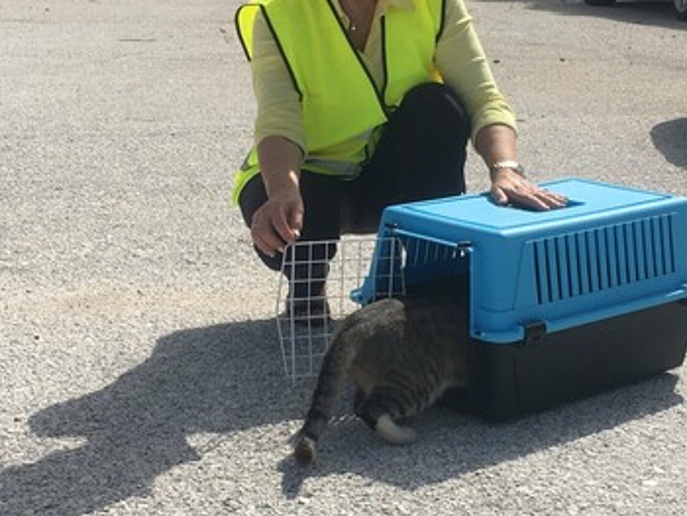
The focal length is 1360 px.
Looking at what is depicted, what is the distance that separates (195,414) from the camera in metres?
3.59

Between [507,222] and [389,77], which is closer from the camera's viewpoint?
[507,222]

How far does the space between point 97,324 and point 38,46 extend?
25.2 feet

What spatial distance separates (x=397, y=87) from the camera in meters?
4.08

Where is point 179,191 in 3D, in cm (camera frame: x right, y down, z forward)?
(-75, -30, 622)

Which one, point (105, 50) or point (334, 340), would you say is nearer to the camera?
point (334, 340)

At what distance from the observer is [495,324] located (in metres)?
3.37

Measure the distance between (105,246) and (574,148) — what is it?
296 cm

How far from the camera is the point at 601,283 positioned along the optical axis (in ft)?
11.7

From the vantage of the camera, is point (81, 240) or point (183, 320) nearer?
point (183, 320)

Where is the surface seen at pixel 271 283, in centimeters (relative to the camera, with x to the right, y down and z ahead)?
(-25, 9, 483)

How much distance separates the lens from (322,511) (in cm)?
300

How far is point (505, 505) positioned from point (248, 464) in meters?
0.64

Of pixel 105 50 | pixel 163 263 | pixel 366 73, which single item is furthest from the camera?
pixel 105 50

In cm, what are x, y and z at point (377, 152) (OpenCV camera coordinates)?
(11, -32, 415)

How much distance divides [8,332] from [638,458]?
2026 millimetres

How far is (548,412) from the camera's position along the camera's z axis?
11.8 ft

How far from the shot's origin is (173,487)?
3127 millimetres

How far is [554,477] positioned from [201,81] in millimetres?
6793

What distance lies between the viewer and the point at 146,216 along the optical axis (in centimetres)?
574

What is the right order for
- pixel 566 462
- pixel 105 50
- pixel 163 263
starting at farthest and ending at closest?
pixel 105 50 > pixel 163 263 > pixel 566 462

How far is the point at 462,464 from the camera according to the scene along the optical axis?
326cm

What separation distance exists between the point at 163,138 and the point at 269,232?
13.2ft
